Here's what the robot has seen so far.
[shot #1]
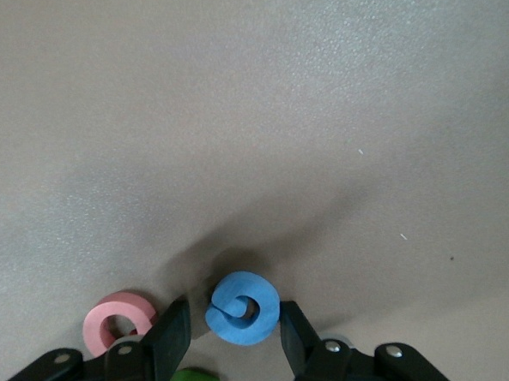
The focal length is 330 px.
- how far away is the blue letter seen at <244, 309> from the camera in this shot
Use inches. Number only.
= 5.7
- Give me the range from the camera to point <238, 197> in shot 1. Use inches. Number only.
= 5.6
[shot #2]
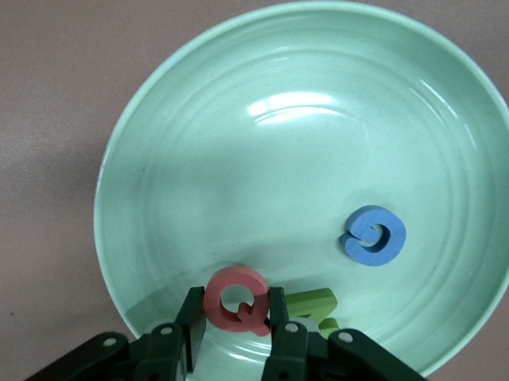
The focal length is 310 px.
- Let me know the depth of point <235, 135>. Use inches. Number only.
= 6.0
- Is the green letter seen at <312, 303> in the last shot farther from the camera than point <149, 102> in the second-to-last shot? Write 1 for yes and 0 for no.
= 1
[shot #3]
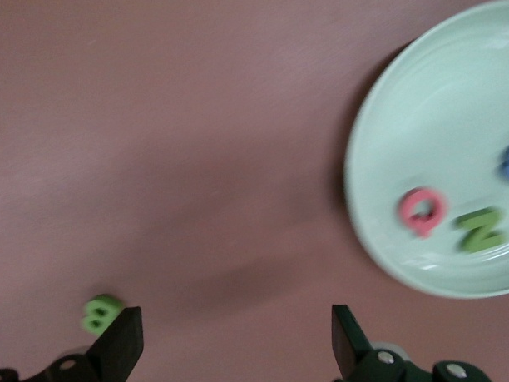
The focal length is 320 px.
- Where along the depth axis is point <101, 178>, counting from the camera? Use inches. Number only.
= 9.5
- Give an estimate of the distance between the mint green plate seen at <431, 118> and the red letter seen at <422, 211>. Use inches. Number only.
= 2.7
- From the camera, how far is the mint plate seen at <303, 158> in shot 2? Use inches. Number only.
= 6.1
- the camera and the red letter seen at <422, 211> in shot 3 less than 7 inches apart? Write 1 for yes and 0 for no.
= 0
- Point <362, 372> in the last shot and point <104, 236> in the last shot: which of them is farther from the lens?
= point <104, 236> in the last shot
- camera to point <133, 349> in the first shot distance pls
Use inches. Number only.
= 4.4
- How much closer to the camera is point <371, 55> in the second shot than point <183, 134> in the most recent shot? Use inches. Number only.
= 3.7
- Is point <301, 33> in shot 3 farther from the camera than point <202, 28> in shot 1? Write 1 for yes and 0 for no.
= 1
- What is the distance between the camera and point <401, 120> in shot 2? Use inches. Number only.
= 5.9
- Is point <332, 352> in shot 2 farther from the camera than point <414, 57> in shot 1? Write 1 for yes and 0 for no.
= 0
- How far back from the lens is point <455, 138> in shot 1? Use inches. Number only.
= 5.3
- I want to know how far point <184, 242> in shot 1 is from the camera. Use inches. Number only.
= 5.8
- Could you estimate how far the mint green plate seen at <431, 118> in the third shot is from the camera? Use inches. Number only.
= 8.9
